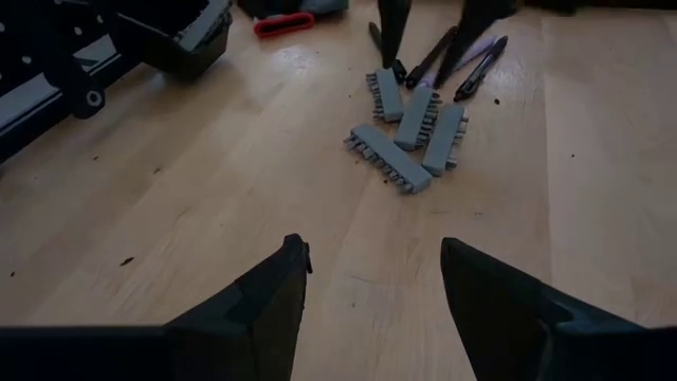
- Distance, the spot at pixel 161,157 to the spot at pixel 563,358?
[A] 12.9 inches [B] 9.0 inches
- [A] 12.9 inches
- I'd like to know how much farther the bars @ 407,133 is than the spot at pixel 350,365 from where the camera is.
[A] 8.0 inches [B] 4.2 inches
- [B] 4.2 inches
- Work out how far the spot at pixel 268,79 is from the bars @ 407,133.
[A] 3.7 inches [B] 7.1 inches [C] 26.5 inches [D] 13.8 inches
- [B] 7.1 inches
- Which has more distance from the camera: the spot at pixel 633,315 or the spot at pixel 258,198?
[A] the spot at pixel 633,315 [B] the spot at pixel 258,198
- [B] the spot at pixel 258,198
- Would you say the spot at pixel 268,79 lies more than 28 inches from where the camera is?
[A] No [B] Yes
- [A] No
